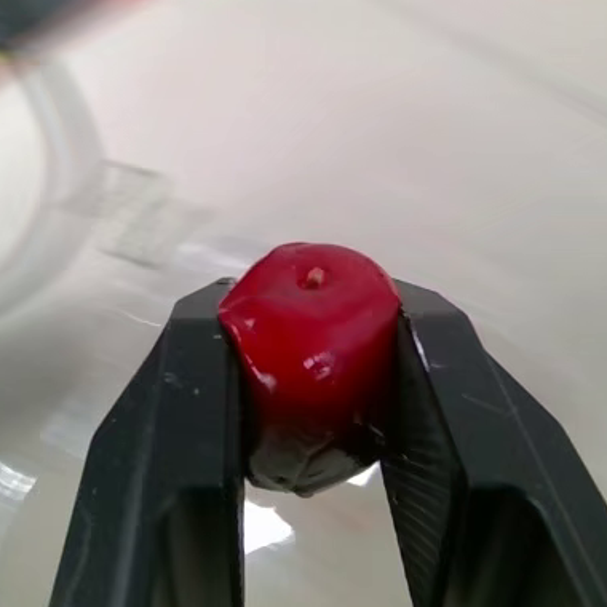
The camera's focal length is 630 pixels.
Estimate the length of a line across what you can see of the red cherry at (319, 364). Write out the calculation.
Actual size ≈ 3.1 cm
Edges: (298, 243), (340, 481)
Size in pixels = √((340 − 298)² + (481 − 243)²) = 242 px
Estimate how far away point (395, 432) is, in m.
0.075
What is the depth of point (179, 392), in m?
0.064
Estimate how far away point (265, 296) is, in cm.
7.6
